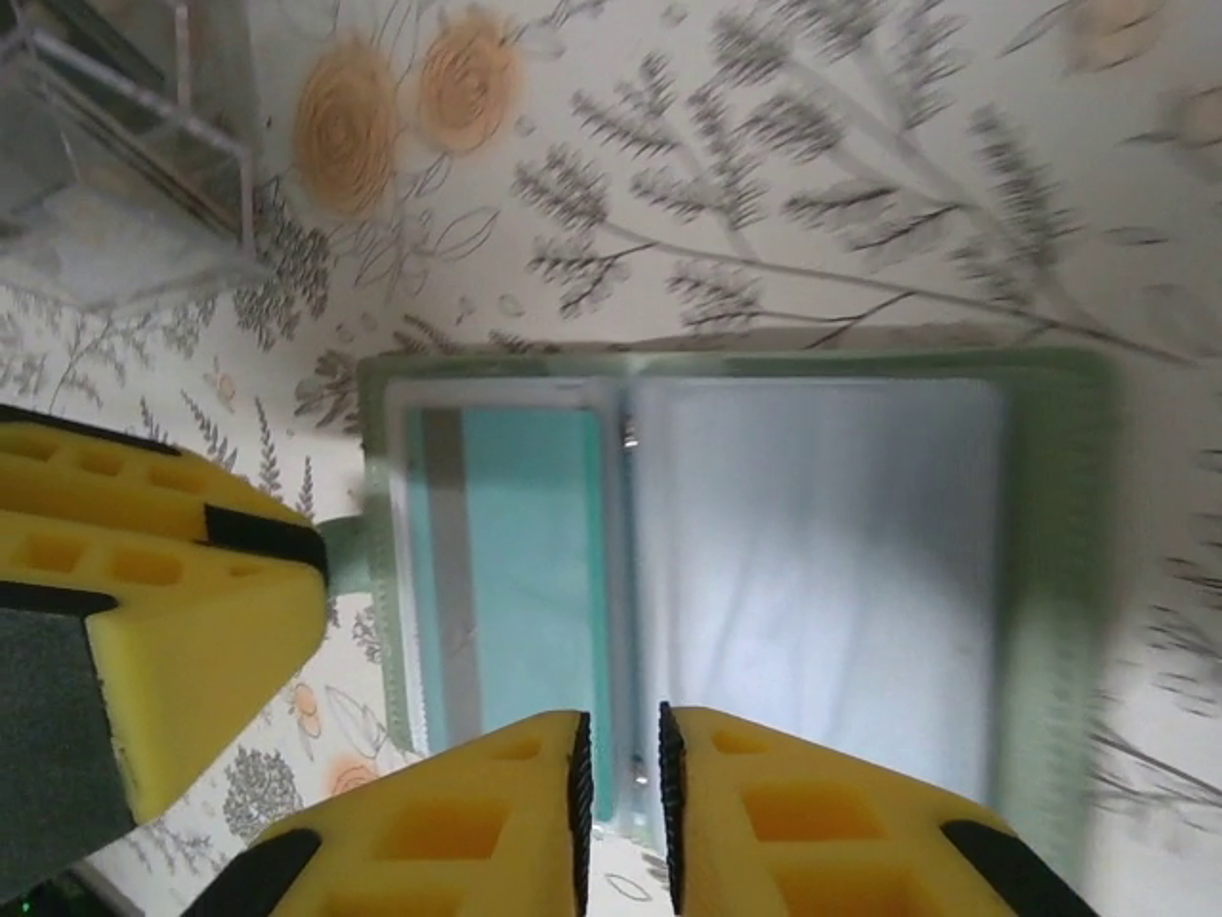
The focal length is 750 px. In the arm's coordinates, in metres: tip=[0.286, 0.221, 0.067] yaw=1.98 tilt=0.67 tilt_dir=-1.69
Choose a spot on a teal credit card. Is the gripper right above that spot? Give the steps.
Teal credit card: pixel (503, 478)
Going straight down, the gripper lands at: (770, 633)
Offset right in the picture ≈ -0.060 m
Offset up in the picture ≈ 0.024 m
Picture right, in the arm's axes = (cos(yaw), sin(yaw)) = (cos(1.98), sin(1.98)) = (-0.398, 0.917)
Picture up, in the arm's axes = (-sin(yaw), cos(yaw)) = (-0.917, -0.398)
Move = offset right · picture right + offset up · picture up = -0.060 · (-0.398, 0.917) + 0.024 · (-0.917, -0.398) = (0.002, -0.065) m
New position = tip + move = (0.286, 0.221) + (0.002, -0.065) = (0.288, 0.156) m
Length of the move = √(0.002² + (-0.065)²) = 0.065 m
Lined up (within 0.02 m)? 0.065 ≥ 0.02, so no
